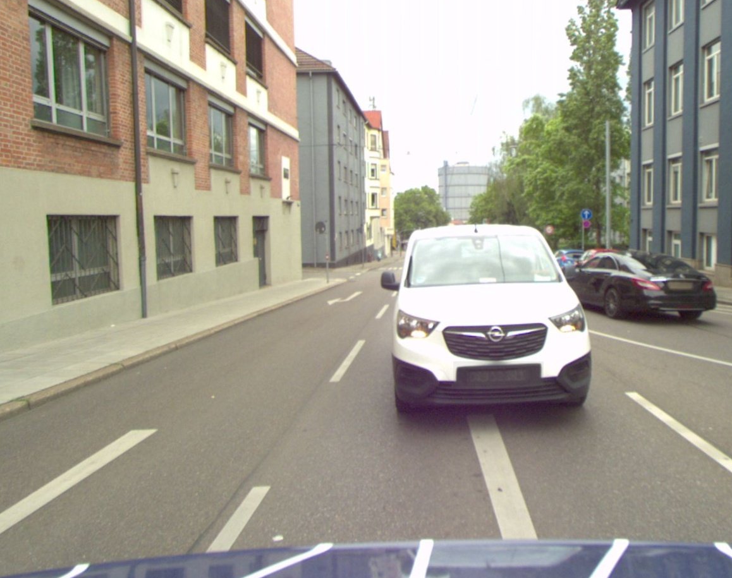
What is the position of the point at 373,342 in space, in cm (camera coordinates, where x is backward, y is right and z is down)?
(-1033, 21, 92)

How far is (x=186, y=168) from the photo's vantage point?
1583 cm

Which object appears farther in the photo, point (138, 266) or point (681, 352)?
point (138, 266)

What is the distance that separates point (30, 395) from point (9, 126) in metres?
4.63

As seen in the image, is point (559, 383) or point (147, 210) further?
point (147, 210)

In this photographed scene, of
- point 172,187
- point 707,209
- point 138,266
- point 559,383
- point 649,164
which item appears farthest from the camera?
point 649,164

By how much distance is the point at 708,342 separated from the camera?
30.7ft

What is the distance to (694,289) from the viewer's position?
9607mm

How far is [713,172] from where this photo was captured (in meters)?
20.4

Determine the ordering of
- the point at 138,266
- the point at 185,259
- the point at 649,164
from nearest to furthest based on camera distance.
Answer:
1. the point at 138,266
2. the point at 185,259
3. the point at 649,164

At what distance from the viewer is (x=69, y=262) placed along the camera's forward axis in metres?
11.2

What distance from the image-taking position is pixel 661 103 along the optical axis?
2377 cm

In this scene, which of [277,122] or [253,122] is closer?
[253,122]

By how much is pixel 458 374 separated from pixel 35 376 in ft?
21.0

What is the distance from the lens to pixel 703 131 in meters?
20.2

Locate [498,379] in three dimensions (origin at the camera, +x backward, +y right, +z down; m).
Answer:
(-4.75, 1.13, 0.74)

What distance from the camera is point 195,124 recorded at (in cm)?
1645

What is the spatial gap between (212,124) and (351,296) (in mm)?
7313

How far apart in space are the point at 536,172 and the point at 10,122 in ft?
137

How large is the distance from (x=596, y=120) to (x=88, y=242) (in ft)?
115

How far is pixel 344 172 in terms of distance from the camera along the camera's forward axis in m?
43.9

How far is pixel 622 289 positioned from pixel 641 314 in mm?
866

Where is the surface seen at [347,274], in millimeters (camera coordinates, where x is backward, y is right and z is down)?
(-35416, -904, -972)
